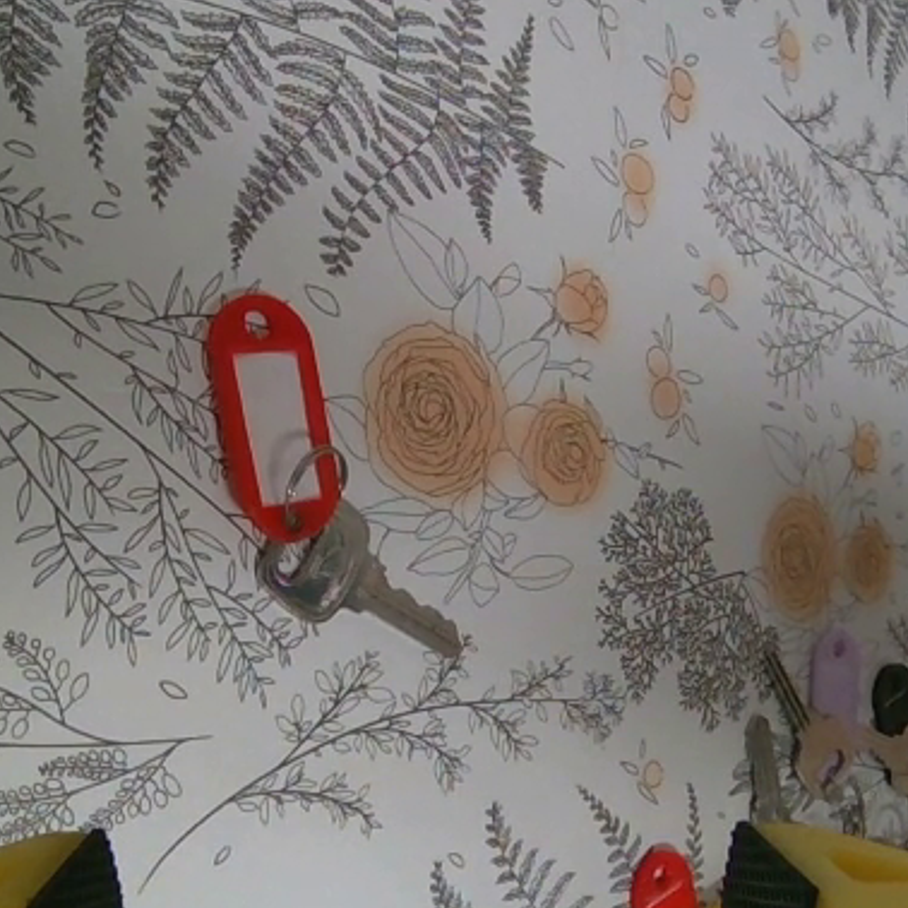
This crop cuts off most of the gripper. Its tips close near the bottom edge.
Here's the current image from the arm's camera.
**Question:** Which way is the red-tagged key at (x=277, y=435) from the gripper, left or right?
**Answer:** Left.

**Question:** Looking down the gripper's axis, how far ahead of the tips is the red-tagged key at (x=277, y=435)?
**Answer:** 0.10 m.

